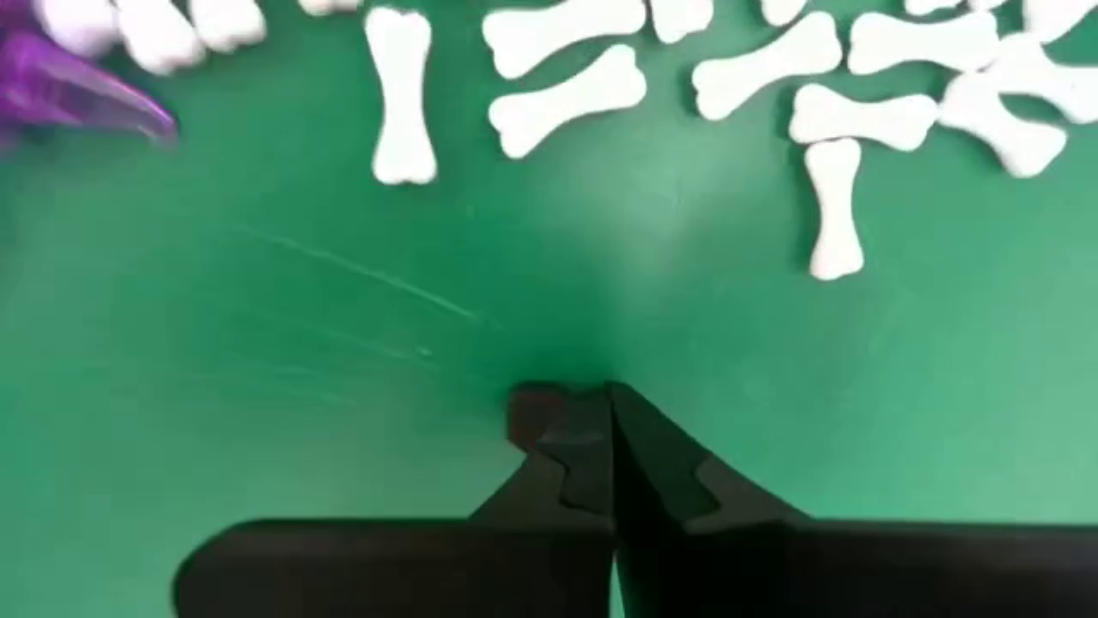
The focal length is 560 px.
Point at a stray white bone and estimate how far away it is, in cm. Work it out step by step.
Pixel: (608, 86)
Edges: (500, 132), (639, 69)
Size in the image = √((639 − 500)² + (132 − 69)²) = 153 px
Physical size ≈ 2.4 cm
Depth = focal length × physical size / size in the image = 560 × 2.4 / 153 = 8.8 cm
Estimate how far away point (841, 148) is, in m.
0.10
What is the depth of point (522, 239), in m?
0.10
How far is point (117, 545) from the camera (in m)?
0.10
